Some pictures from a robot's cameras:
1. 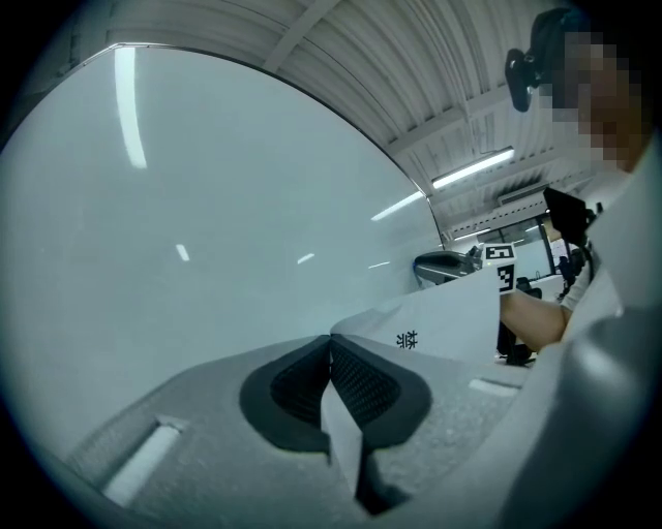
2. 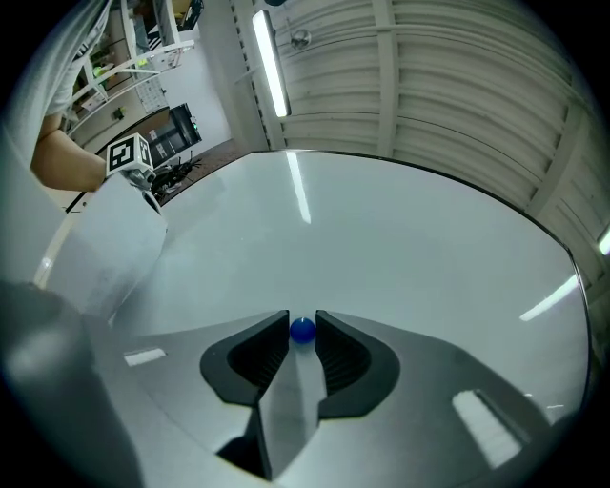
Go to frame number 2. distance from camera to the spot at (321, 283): 0.125 m
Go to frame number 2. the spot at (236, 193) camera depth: 0.297 m
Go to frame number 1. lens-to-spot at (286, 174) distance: 0.157 m
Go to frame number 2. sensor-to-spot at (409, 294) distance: 0.100 m
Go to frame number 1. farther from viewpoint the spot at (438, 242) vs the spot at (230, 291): the spot at (438, 242)
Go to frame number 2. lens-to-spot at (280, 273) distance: 0.141 m
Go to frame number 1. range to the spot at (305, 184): 0.172 m
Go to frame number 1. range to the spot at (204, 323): 0.083 m
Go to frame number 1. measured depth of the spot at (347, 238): 0.198 m
